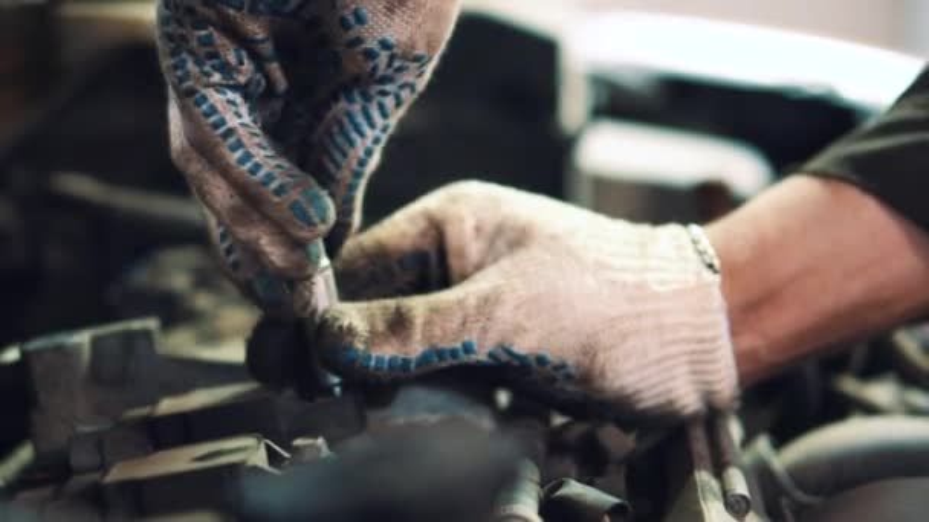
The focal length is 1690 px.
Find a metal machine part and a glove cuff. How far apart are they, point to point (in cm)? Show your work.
Metal machine part: pixel (320, 306), depth ≈ 68.7 cm
Glove cuff: pixel (674, 325), depth ≈ 72.0 cm
Offset across the image ≈ 14.8 cm
Depth offset = 72.0 - 68.7 = 3.3 cm
Distance = √(offset across the image² + depth offset²) = √(14.8² + 3.3²) = 15.2 cm
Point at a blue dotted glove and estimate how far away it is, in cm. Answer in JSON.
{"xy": [534, 304], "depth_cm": 69.9}
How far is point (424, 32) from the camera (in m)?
0.659
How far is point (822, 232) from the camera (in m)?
0.759
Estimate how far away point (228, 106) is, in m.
0.646
